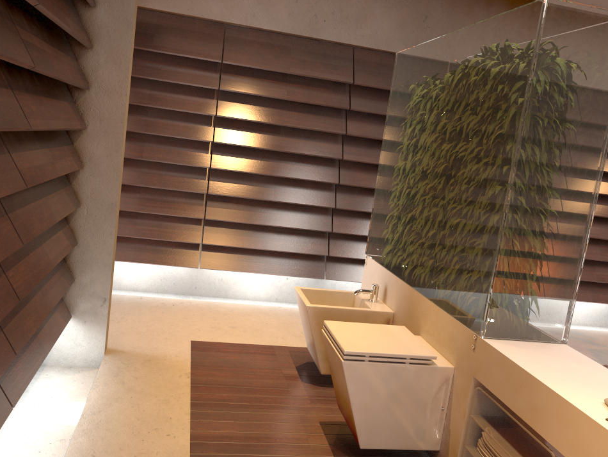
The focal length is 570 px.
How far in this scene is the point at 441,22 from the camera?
4376mm

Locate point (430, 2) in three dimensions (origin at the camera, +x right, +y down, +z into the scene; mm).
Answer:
(966, -1726, 4336)

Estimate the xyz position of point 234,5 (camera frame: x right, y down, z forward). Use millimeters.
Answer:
(-497, -1596, 4068)

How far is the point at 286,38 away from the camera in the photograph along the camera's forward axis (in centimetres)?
424

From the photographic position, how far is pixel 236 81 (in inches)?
162

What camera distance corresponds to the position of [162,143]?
4.13 m

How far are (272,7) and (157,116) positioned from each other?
3.79 feet

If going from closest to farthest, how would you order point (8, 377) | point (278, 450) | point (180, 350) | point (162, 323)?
point (8, 377) < point (278, 450) < point (180, 350) < point (162, 323)

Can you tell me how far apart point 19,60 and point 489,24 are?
5.59ft

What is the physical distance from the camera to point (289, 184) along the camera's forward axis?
4.36 m

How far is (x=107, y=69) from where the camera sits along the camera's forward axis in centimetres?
272

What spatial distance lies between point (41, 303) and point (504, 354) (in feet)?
5.89

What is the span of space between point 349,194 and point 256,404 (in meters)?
2.19

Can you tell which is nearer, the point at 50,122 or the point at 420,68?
the point at 50,122

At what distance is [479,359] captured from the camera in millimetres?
2073

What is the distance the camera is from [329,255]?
444 cm

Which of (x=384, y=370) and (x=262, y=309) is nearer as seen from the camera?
(x=384, y=370)

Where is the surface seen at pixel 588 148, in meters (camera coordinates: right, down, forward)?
(1.01, -0.28, 2.02)

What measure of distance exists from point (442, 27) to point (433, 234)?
97.0 inches

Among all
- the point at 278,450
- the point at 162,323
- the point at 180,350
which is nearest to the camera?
the point at 278,450

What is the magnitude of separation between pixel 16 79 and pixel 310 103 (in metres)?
2.59

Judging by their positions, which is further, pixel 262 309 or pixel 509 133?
pixel 262 309

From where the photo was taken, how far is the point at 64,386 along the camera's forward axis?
271 cm
